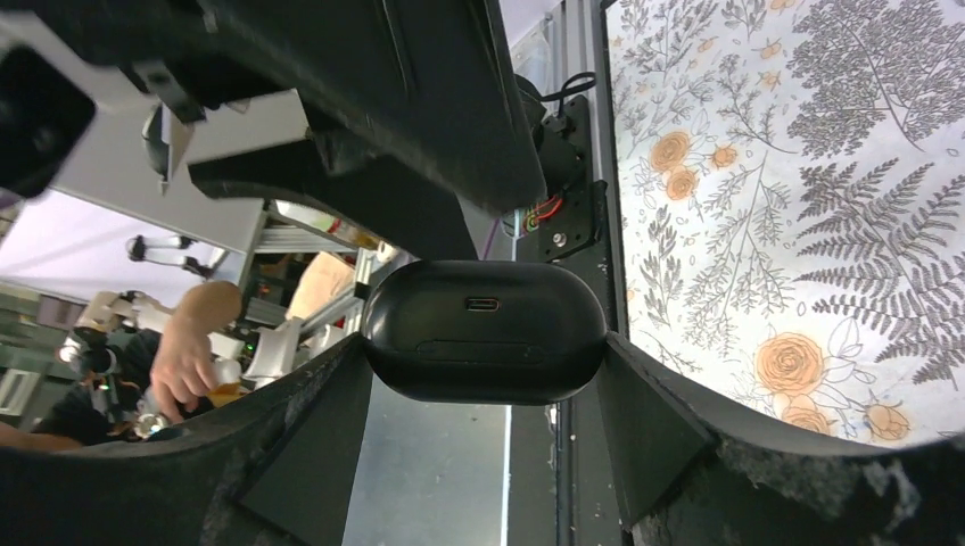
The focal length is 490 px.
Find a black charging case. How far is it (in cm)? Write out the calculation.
Pixel: (484, 330)
Endpoints: (362, 328), (604, 335)
Apparent size = √((604 − 362)² + (335 − 328)²) = 242 px
True size ≈ 6.5 cm
Depth = focal length × true size / apparent size = 490 × 6.5 / 242 = 13.2 cm
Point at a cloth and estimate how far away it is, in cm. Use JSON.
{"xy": [789, 99], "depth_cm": 36.4}
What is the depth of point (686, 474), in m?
0.078
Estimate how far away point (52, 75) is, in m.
0.156
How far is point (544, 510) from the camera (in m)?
0.407
